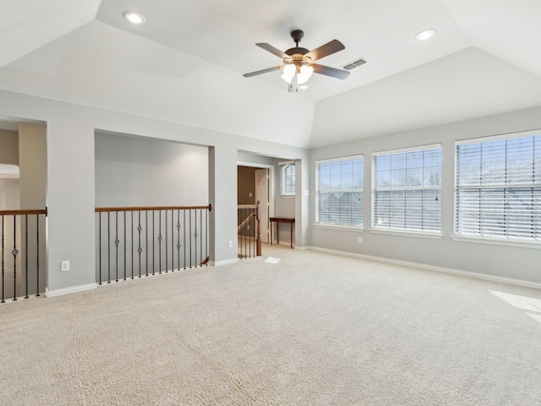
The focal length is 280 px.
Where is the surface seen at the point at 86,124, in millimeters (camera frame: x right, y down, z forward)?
(-2379, -1018, 3593)

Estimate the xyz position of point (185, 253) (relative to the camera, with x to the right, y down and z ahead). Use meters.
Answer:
(-1.93, 1.16, 6.38)

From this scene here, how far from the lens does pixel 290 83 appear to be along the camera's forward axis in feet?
10.3

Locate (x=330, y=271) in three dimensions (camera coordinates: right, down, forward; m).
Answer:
(1.00, 1.14, 4.62)

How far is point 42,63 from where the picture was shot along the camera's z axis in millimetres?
3002

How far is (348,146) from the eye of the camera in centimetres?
594

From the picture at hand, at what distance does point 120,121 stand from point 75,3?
5.21ft

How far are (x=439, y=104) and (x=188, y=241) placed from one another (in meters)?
5.48

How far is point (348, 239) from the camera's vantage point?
5955 millimetres

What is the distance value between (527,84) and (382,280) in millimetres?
3152

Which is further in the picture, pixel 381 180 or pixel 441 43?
pixel 381 180

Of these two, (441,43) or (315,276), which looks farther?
(315,276)

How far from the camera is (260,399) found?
5.41 feet

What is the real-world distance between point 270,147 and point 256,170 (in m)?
2.91

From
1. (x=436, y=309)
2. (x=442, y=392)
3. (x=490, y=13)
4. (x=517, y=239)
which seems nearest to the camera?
(x=442, y=392)

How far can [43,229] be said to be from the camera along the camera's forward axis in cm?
481

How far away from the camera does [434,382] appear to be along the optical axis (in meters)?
1.82

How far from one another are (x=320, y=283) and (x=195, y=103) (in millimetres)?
3252

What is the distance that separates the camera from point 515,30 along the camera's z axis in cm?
251

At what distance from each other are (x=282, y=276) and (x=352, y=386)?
2.58 metres

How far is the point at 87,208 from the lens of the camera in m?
3.63

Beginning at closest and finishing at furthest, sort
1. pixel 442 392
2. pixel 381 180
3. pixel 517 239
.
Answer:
pixel 442 392, pixel 517 239, pixel 381 180
